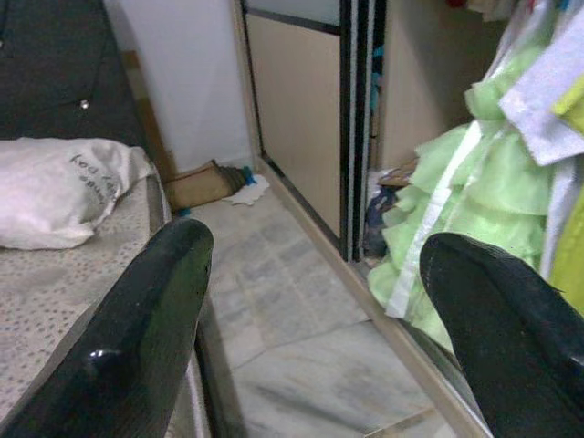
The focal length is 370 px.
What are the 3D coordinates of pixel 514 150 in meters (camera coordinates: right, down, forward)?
(0.308, -0.105, 0.512)

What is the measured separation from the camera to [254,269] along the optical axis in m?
1.223

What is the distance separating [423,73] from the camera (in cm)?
90.4

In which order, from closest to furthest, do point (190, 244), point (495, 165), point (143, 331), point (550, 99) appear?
point (143, 331) < point (190, 244) < point (550, 99) < point (495, 165)

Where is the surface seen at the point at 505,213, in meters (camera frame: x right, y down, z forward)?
(0.303, -0.017, 0.525)

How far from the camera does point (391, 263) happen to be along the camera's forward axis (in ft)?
2.656

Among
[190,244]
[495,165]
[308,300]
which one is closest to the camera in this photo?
[190,244]

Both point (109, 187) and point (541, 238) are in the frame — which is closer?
point (541, 238)

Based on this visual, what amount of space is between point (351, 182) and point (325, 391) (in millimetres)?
512

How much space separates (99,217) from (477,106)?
734 millimetres

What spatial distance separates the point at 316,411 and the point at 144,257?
0.881 m

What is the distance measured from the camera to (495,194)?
0.535 m

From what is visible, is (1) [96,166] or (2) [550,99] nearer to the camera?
(2) [550,99]

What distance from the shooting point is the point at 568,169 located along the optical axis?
0.466 meters

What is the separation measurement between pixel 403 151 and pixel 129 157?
2.301 feet

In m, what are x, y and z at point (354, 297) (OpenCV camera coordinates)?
(0.176, 0.218, 1.090)

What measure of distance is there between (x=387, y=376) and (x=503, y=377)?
914 mm

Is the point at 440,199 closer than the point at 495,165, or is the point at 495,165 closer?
the point at 495,165

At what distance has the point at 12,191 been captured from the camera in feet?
2.116

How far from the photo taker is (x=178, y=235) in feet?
0.285

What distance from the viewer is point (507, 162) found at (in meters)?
0.522

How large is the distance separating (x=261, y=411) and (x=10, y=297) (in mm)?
564

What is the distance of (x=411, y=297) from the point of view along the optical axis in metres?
0.708
